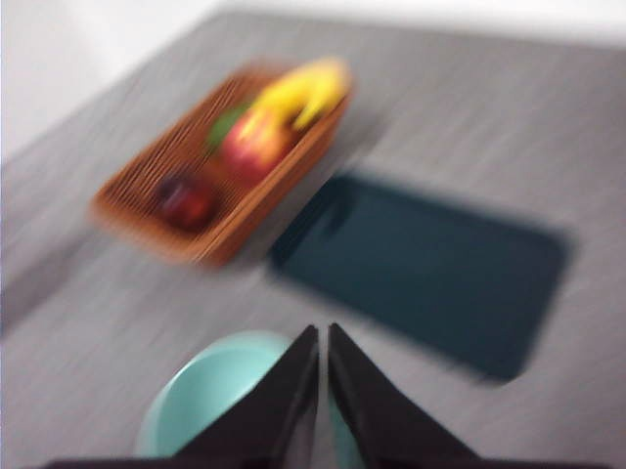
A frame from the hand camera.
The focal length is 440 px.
Q1. What's the range from the camera to the spot at pixel (83, 344)?
A1. About 17.5 inches.

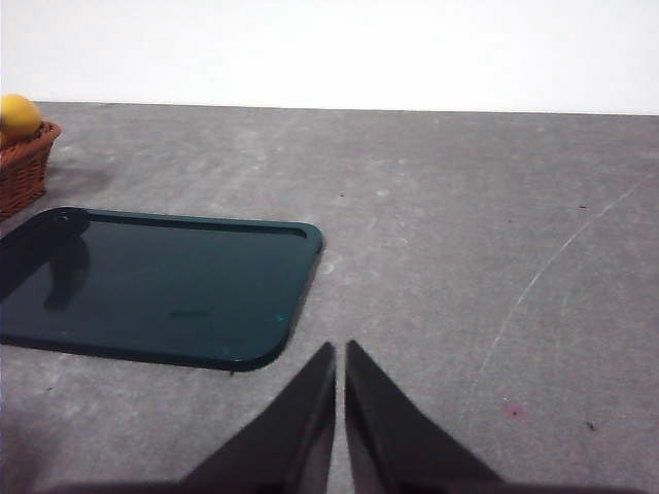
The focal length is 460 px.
Q2. What's the range from the camera to the dark tray located at (153, 293)?
A2. About 13.2 inches.

